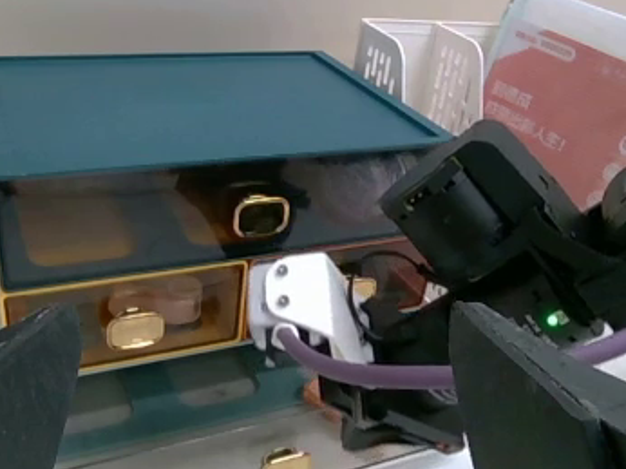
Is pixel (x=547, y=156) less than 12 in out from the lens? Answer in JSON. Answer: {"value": false}
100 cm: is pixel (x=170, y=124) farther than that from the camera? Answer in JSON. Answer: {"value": false}
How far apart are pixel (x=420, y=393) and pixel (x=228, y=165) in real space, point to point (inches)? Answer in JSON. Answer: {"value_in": 7.2}
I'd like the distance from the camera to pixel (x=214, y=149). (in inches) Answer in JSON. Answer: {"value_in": 18.0}
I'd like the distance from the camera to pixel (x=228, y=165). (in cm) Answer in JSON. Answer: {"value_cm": 44.7}
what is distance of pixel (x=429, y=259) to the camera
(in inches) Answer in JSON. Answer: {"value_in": 14.2}
